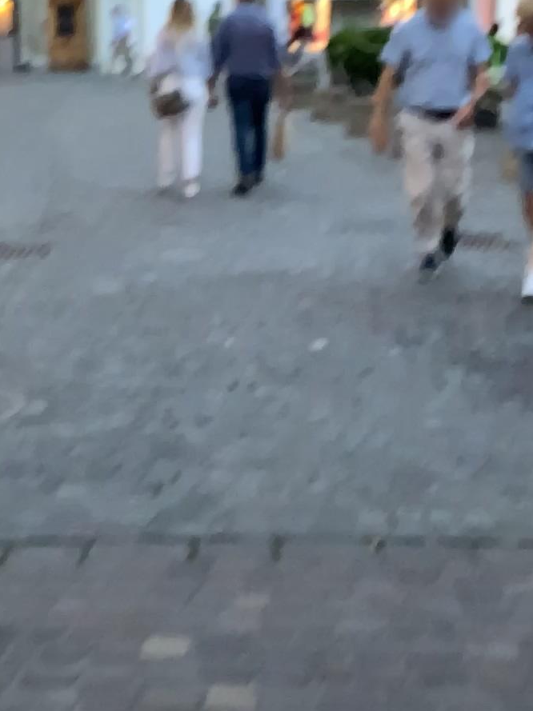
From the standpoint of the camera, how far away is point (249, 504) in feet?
11.6

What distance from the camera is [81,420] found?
4287 mm

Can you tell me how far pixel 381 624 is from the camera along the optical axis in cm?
285

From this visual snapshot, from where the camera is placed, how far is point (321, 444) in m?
4.00

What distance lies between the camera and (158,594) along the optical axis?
2991 millimetres

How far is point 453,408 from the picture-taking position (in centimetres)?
433

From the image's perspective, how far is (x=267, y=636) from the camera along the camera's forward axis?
2.79 m

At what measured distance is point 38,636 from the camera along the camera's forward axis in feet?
9.20

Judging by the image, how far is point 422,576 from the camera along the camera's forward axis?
10.1ft
